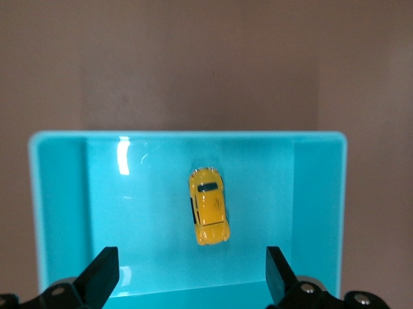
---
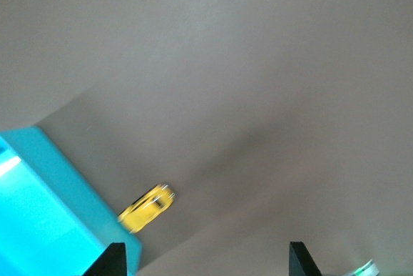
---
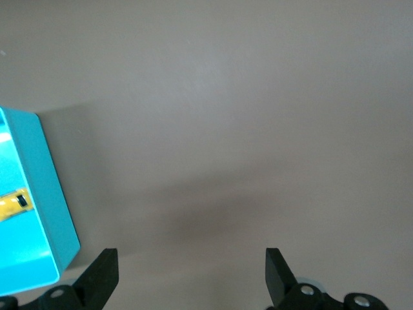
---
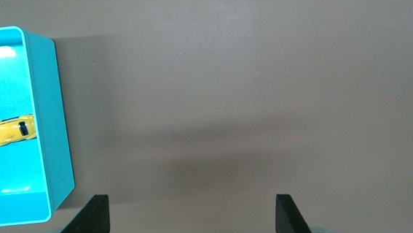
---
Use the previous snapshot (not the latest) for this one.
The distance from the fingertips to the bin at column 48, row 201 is 0.413m.
